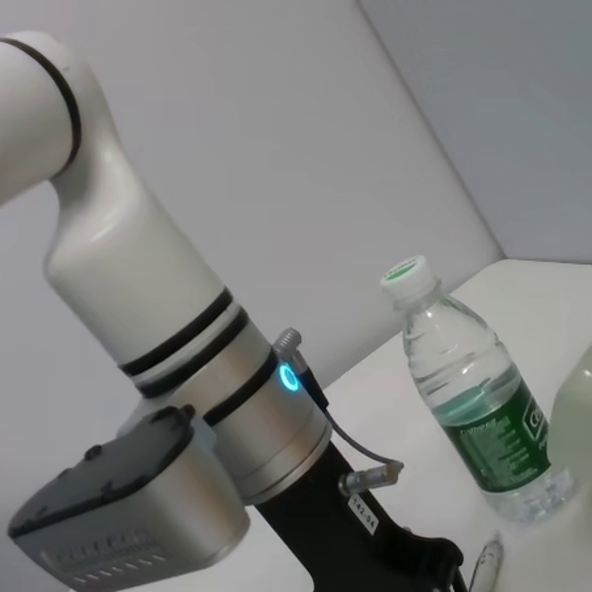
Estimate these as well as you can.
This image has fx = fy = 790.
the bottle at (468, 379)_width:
2.3 inches
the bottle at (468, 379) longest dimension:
7.1 inches
